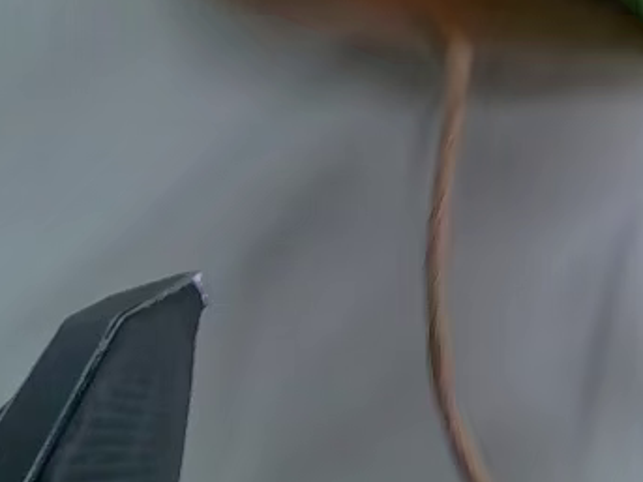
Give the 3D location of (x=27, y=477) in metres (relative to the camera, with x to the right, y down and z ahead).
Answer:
(-0.024, 0.019, 0.063)

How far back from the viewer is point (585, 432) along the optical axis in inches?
4.98

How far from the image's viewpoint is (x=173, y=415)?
0.092 metres

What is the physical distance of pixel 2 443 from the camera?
6.6cm

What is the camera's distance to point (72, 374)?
73 millimetres

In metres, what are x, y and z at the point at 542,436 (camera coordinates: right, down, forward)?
(0.039, 0.034, 0.127)

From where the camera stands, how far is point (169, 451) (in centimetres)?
9.0

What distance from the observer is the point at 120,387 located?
0.253 ft

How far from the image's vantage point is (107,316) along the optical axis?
0.269 ft

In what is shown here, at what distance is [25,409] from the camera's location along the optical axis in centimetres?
7.0

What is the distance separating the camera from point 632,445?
0.125 m
